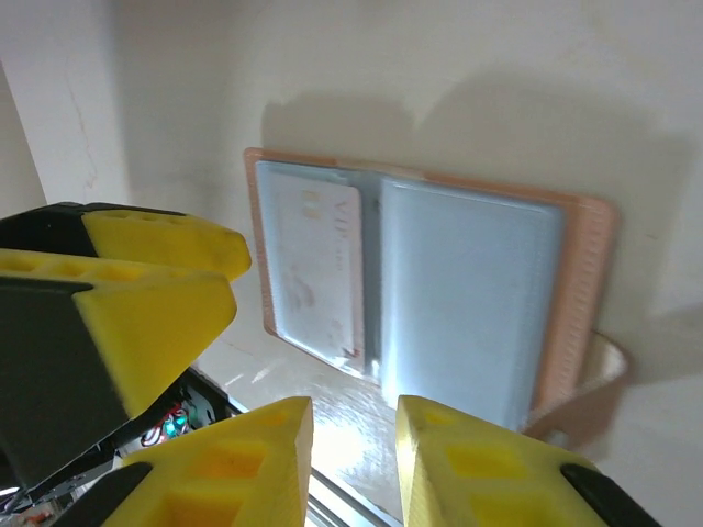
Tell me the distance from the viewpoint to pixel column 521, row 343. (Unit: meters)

0.136 m

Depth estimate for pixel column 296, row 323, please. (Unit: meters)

0.219 m

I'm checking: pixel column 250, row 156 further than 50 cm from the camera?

no

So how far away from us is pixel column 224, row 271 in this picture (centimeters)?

17.3 cm

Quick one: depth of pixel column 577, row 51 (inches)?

4.2 in

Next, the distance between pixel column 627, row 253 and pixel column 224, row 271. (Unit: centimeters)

13.8 cm

